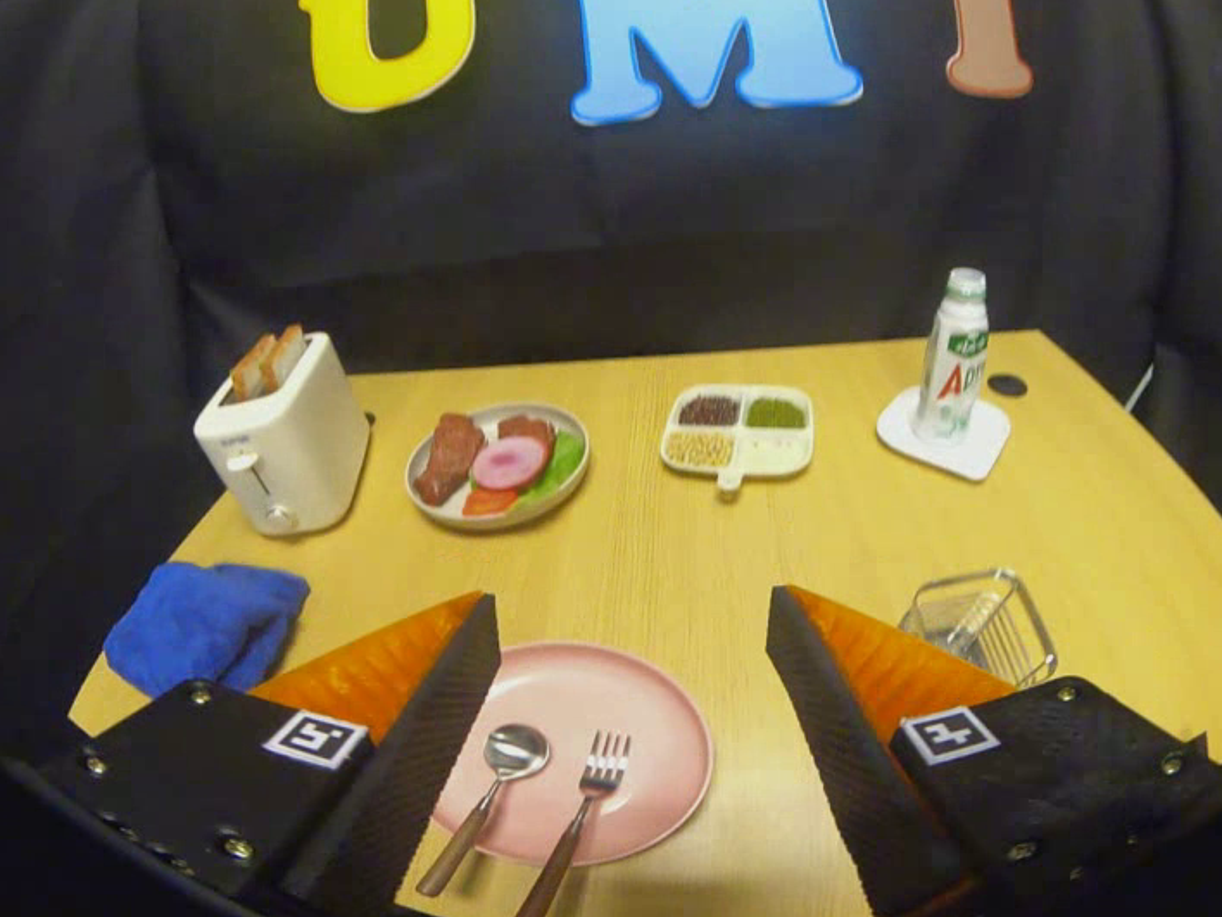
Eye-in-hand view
what's the real distance the blue cloth at <202, 629> to the fork at <608, 746>
Round it. Don't use digits.
=> Thirty-one centimetres
Does the divided snack tray at <732, 448> measure wider than 6.9 centimetres across? Write 1 for yes and 0 for no.
=> 1
Work out how far the pink plate is from the camera's viewpoint. Round it. Don't use digits.
=> Thirty-two centimetres
